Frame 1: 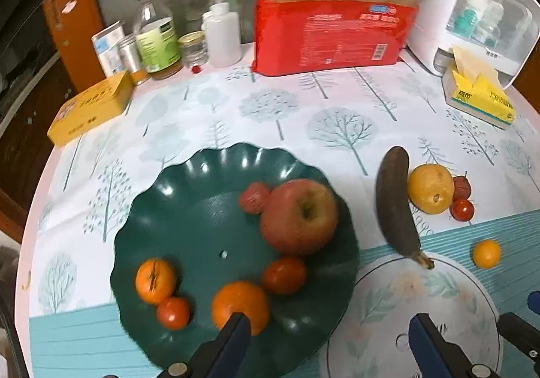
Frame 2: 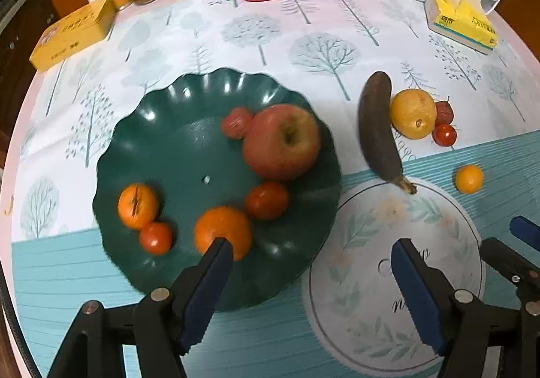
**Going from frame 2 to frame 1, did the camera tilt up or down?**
up

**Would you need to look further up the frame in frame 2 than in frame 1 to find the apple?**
yes

